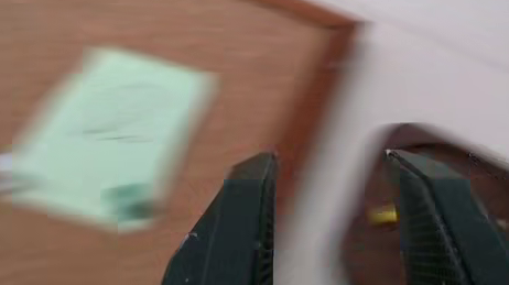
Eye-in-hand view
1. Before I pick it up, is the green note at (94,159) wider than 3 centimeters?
Yes.
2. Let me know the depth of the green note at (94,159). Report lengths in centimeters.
15.3 centimeters.
